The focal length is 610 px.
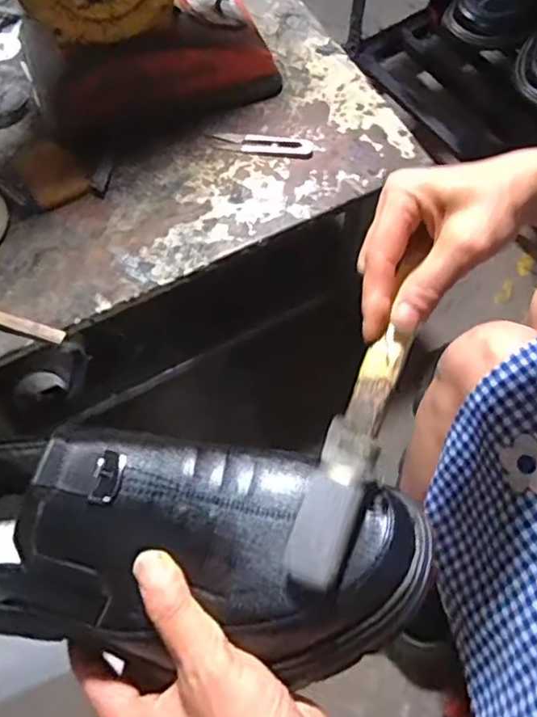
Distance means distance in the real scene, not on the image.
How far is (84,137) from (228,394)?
1.400ft

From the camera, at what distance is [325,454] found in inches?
12.13

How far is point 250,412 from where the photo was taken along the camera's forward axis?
0.928 meters

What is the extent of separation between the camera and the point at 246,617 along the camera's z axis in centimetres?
31.4

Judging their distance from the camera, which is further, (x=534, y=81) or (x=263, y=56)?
(x=534, y=81)

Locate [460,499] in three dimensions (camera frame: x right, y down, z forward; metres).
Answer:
(0.151, 0.103, 0.489)

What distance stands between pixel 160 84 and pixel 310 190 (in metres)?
0.177

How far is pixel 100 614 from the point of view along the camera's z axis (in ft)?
1.074

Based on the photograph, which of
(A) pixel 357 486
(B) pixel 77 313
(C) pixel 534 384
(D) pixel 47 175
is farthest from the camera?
(D) pixel 47 175

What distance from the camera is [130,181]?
584 millimetres

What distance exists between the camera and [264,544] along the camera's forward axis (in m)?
0.320

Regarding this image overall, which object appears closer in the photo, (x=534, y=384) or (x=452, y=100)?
(x=534, y=384)

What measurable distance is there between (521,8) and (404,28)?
393 millimetres

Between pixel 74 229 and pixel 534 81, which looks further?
pixel 534 81

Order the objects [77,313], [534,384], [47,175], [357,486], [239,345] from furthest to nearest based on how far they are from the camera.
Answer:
[239,345]
[47,175]
[77,313]
[534,384]
[357,486]

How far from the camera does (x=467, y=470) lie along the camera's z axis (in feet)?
1.578

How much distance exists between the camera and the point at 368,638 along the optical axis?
12.33 inches

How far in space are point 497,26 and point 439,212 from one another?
1.737 feet

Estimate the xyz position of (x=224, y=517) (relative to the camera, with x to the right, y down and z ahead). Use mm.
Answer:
(-19, 72, 325)

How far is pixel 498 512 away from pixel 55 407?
0.543 meters

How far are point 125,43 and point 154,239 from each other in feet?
0.591

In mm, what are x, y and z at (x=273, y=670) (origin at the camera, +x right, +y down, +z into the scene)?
(5, 136, 315)

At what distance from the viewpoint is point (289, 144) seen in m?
0.594
